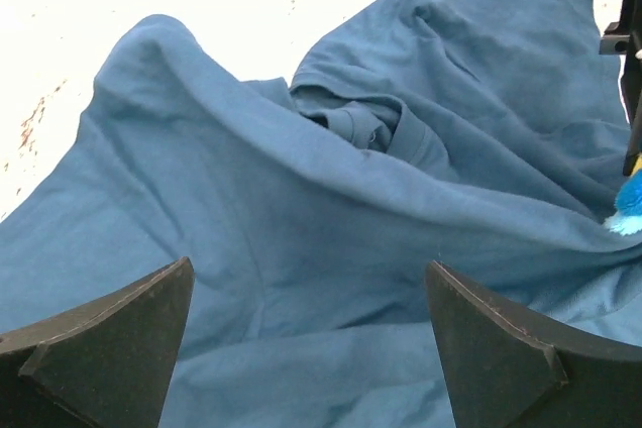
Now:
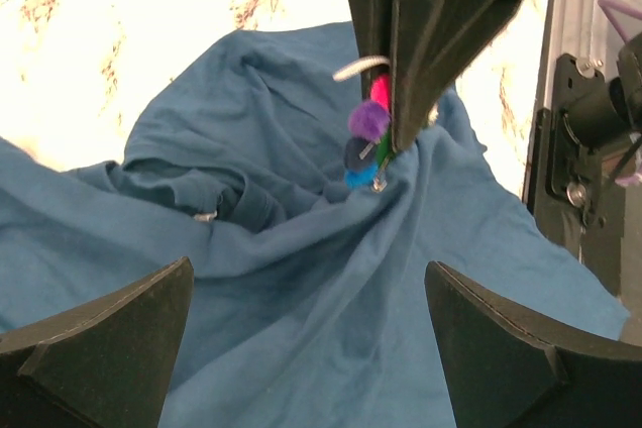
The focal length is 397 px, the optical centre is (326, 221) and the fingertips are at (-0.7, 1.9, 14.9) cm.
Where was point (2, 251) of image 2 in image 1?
[171, 142]
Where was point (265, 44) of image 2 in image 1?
[439, 0]
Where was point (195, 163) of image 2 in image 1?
[356, 94]
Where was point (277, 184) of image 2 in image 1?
[437, 123]
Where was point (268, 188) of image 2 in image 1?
[428, 123]
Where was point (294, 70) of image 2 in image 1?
[461, 30]
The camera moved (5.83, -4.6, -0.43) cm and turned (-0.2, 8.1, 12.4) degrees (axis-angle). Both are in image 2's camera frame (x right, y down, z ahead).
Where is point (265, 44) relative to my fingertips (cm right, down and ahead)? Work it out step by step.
Same point in image 1: (439, 0)
Lens distortion: small
Without the rotation = (439, 0) rotated by (0.2, -8.1, -12.4) degrees = (332, -10)
Disparity in x = 332 − 265 = 67 px
Pixels from centre = 332 − 326 = 6 px
Depth = (focal length × move right − pixels from centre × move ahead) / disparity = (397 × 5.83 − 6 × (-0.43)) / 67 = (2314.51 − (-2.58)) / 67 = 2317.09 / 67 = 34.6 cm
Right of the camera = (x − centre x) × depth / focal length = (265 − 326) × 34.6 / 397 = -5.3 cm
Down from the camera = (y − centre y) × depth / focal length = (44 − 221) × 34.6 / 397 = -15.4 cm
From the fingertips = (right, down, depth) − fingertips = (-5.3, -15.4, 34.6) − (-0.7, 1.9, 14.9) = (-4.6, -17.3, 19.7) cm
Would the fingertips close on that exact spot? no
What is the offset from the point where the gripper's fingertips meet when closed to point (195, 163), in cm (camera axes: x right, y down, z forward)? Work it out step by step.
Same point in image 1: (356, 94)
Lens distortion: small
Without the rotation = (356, 94) rotated by (0.2, -8.1, -12.4) degrees = (272, 95)
Disparity in x = 272 − 195 = 77 px
Pixels from centre = 272 − 326 = -54 px
Depth = (focal length × move right − pixels from centre × move ahead) / disparity = (397 × 5.83 − (-54) × (-0.43)) / 77 = (2314.51 − 23.22) / 77 = 2291.29 / 77 = 29.8 cm
Right of the camera = (x − centre x) × depth / focal length = (195 − 326) × 29.8 / 397 = -9.8 cm
Down from the camera = (y − centre y) × depth / focal length = (163 − 221) × 29.8 / 397 = -4.4 cm
From the fingertips = (right, down, depth) − fingertips = (-9.8, -4.4, 29.8) − (-0.7, 1.9, 14.9) = (-9.1, -6.3, 14.9) cm
Would the fingertips close on that exact spot? no
